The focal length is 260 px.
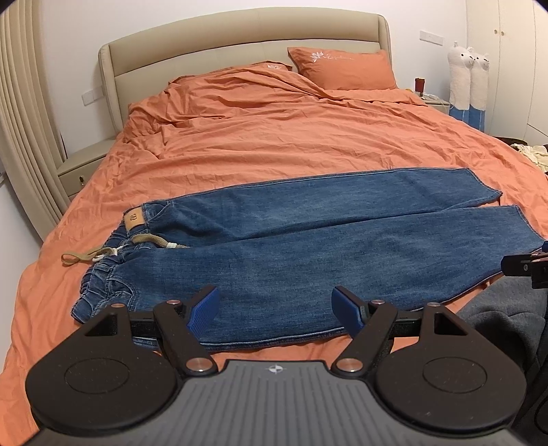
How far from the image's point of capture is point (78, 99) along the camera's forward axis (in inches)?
45.46

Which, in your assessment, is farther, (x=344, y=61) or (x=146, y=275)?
(x=344, y=61)

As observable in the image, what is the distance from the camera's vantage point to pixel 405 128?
31.82 inches

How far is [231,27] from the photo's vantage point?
1.112 meters

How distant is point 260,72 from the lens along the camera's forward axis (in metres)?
1.081

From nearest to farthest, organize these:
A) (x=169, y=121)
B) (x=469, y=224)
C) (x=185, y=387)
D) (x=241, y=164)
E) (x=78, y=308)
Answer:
(x=185, y=387)
(x=78, y=308)
(x=469, y=224)
(x=241, y=164)
(x=169, y=121)

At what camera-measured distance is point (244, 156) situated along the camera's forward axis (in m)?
0.667

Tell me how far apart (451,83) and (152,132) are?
214.8 cm

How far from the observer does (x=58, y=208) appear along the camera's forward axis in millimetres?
1068

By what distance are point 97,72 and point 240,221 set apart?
5.183 ft

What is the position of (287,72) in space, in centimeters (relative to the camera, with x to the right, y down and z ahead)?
(7.3, -80.7, 110.4)

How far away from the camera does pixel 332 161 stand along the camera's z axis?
63.5cm

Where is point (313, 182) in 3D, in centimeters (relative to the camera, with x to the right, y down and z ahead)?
(9.2, -11.3, 56.6)

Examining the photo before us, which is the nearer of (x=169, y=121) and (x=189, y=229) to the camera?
(x=189, y=229)

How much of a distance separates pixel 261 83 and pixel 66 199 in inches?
50.80

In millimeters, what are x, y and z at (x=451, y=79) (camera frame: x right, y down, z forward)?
(1428, -1217, 1376)

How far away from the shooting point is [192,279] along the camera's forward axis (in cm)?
34.1

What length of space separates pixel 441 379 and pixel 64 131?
205.0 cm

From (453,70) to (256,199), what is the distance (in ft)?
6.663

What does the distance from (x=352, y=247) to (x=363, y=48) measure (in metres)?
1.626

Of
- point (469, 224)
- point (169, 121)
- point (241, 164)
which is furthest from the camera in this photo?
point (169, 121)

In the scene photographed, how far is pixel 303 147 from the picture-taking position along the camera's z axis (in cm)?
71.1
